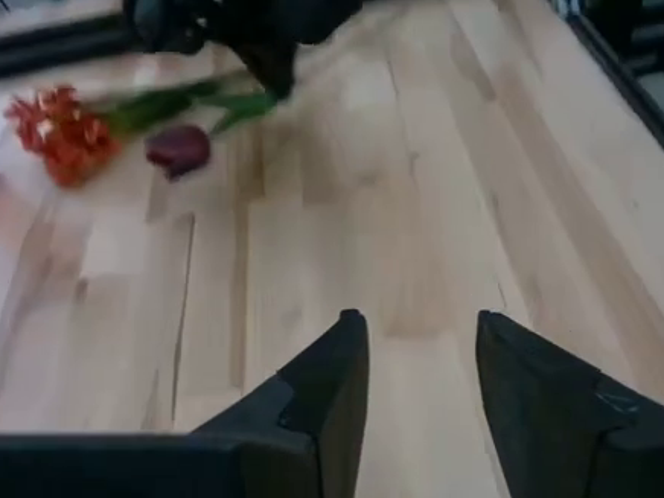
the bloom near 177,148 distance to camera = 432 millimeters.
